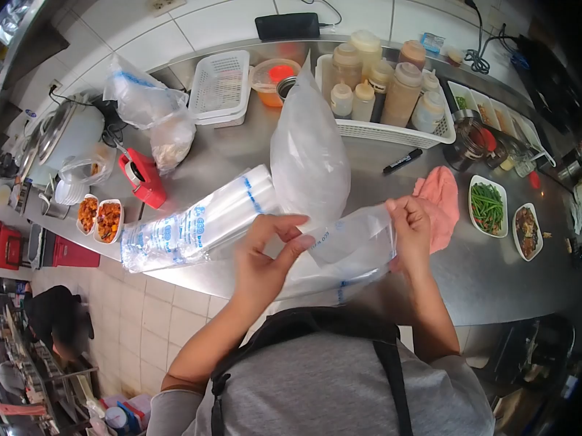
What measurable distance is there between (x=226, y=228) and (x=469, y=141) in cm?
62.6

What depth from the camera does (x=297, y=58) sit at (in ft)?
1.813

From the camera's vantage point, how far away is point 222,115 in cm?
50.0

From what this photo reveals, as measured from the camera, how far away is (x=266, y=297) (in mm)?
242

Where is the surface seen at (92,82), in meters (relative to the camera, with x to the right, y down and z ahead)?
(-0.880, -0.652, 0.569)

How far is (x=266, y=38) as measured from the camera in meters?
0.479

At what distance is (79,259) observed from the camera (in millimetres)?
1274

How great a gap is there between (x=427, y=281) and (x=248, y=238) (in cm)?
27.4

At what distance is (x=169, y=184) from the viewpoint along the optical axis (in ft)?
2.016

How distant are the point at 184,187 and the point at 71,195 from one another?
53.7 cm

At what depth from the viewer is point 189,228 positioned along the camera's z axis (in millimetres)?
468

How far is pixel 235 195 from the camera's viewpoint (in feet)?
1.687

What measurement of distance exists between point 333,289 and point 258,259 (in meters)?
0.263

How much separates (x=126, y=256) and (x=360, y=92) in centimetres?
69.8

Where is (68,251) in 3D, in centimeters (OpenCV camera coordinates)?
(-184.6, 26.5, 115.7)

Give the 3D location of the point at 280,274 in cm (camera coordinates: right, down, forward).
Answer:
(-1.1, 6.3, 24.3)

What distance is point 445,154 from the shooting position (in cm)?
50.8
